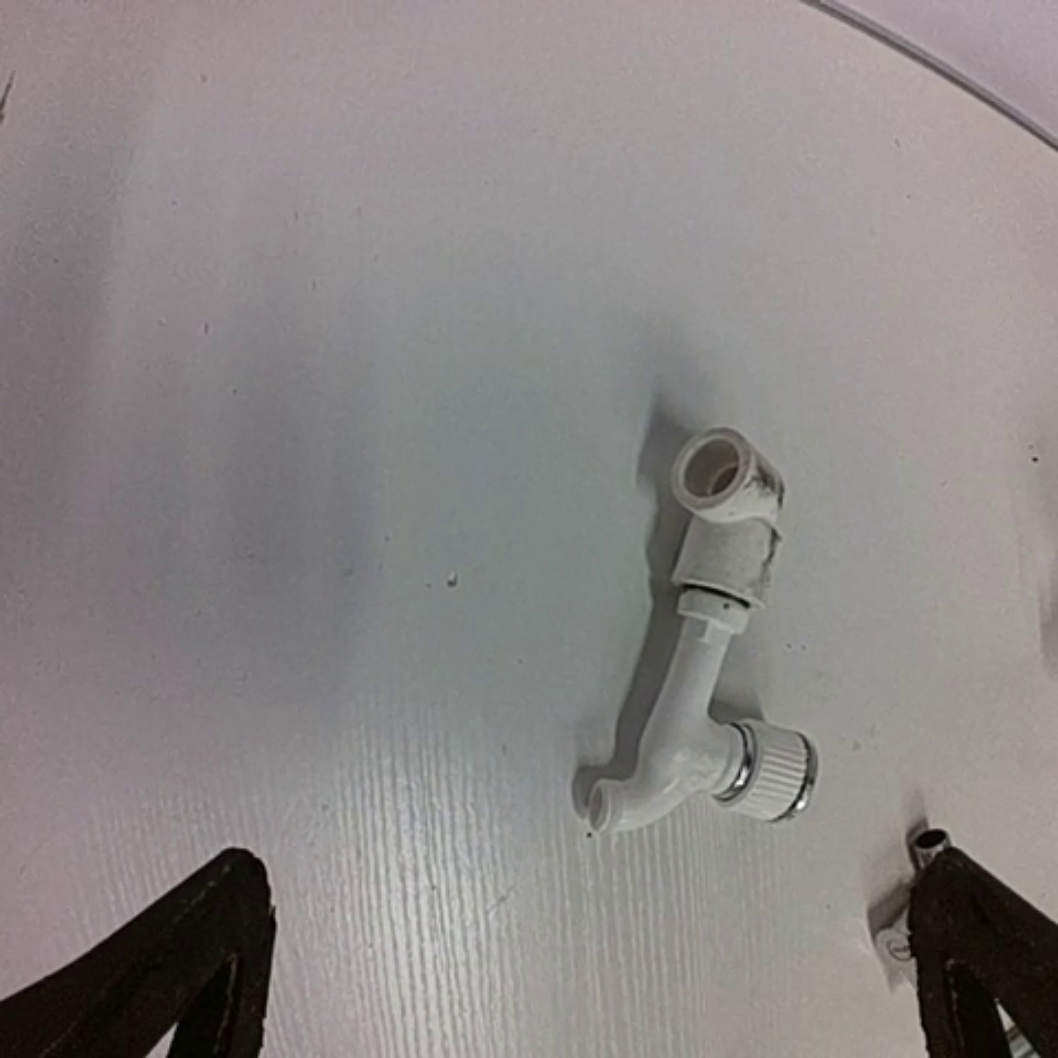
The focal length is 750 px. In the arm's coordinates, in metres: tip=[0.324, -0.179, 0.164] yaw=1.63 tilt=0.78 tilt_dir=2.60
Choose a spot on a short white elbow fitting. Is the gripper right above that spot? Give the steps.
Short white elbow fitting: pixel (752, 765)
Spot straight below the gripper: (360, 747)
Offset right in the picture ≈ 0.136 m
Offset up in the picture ≈ -0.010 m
Picture right, in the arm's axes = (cos(yaw), sin(yaw)) = (cos(1.63), sin(1.63)) = (-0.059, 0.998)
Picture up, in the arm's axes = (-sin(yaw), cos(yaw)) = (-0.998, -0.059)
Move = offset right * picture right + offset up * picture up = 0.136 * (-0.059, 0.998) + (-0.010) * (-0.998, -0.059) = (0.002, 0.136) m
New position = tip + move = (0.324, -0.179) + (0.002, 0.136) = (0.326, -0.043) m
Distance to move = sqrt(0.002^2 + 0.136^2) = 0.136 m
Lined up (within 0.02 m)? 0.136 >= 0.02, so no
